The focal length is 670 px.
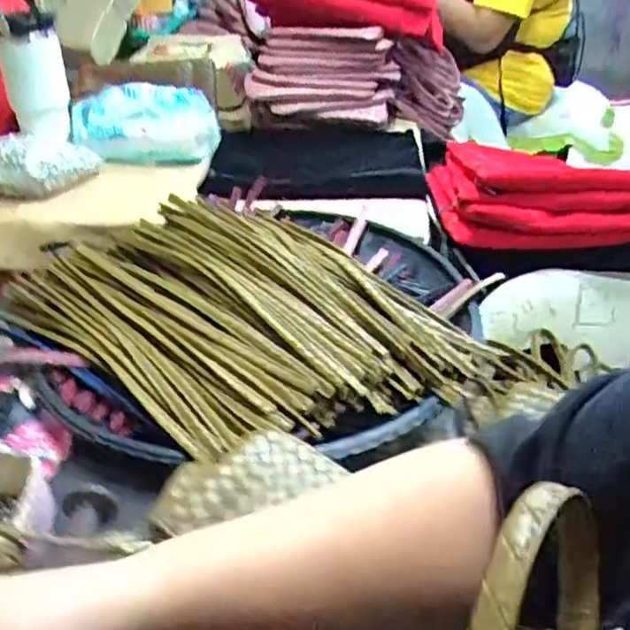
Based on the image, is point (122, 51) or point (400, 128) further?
point (122, 51)

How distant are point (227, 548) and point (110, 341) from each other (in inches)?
14.48

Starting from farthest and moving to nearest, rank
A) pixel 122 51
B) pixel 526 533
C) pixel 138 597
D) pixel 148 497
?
pixel 122 51 > pixel 148 497 > pixel 138 597 > pixel 526 533

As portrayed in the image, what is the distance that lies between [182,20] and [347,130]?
0.798 m

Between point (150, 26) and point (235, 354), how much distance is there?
3.432 ft

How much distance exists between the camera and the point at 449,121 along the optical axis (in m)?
1.222

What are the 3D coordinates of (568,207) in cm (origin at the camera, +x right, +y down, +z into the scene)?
(28.7, -12.2, 75.7)

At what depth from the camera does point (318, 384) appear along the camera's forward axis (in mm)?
533

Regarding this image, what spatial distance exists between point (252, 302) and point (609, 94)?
6.284ft

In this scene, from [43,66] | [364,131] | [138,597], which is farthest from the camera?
[364,131]

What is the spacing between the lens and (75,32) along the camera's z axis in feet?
4.464

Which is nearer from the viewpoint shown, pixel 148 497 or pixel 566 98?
pixel 148 497

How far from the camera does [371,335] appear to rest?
570mm

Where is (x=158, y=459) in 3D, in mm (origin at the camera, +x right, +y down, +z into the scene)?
(-120, 111, 514)

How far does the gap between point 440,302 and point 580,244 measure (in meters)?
0.210

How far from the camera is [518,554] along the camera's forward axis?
0.168 metres

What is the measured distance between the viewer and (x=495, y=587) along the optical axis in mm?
163

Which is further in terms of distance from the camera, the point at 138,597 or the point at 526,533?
the point at 138,597

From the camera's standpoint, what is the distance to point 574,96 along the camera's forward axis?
1.665m

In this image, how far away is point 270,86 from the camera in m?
1.114

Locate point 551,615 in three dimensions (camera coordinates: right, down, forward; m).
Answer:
(0.073, 0.093, 0.206)

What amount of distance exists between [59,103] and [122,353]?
2.030 feet

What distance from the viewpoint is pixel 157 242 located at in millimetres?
686
